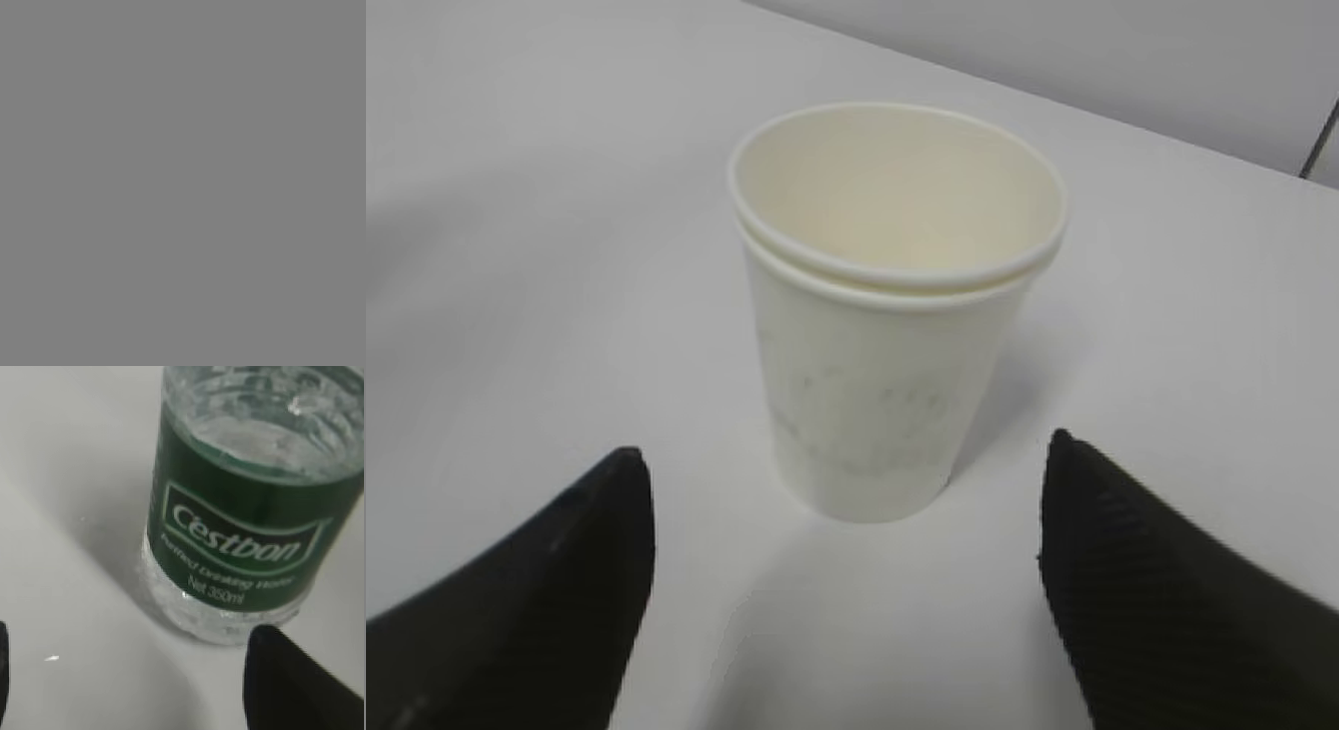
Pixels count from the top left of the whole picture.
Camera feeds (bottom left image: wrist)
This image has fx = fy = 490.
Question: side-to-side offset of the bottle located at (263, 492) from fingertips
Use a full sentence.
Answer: Measured sideways from the fingers, the position of the bottle located at (263, 492) is 2.9 cm right.

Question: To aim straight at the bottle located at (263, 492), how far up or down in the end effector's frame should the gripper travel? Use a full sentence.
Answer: The TCP, moving up or down in the tool frame to center on the bottle located at (263, 492), needs to go 3.9 cm up.

